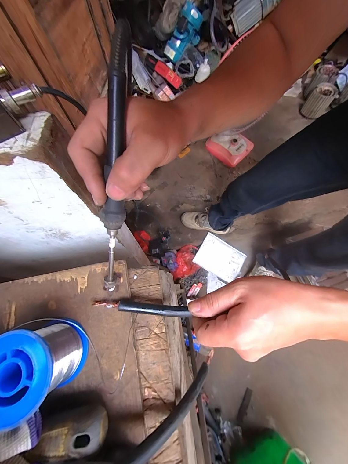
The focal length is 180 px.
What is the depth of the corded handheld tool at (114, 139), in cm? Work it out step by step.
Edges: (122, 18), (109, 291)
Actual size across the line of sight ~ 24.4 cm
Size in pixels = sqrt((122 - 109)**2 + (291 - 18)**2) = 273 px
Distance = focal length * actual size / size in pixels = 180 * 24.4 / 273 = 16.1 cm
